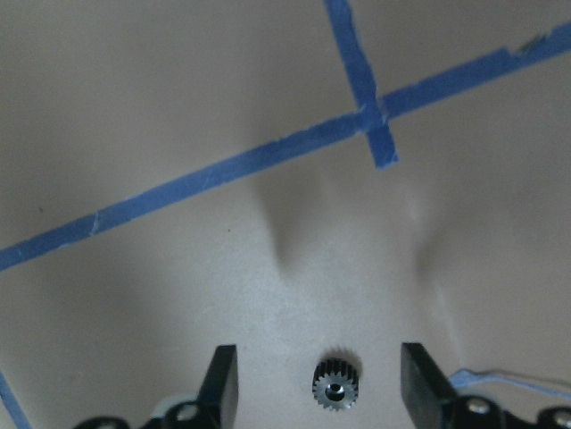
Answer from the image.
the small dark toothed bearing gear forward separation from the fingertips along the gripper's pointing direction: 3.0 centimeters.
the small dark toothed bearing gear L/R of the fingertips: Right.
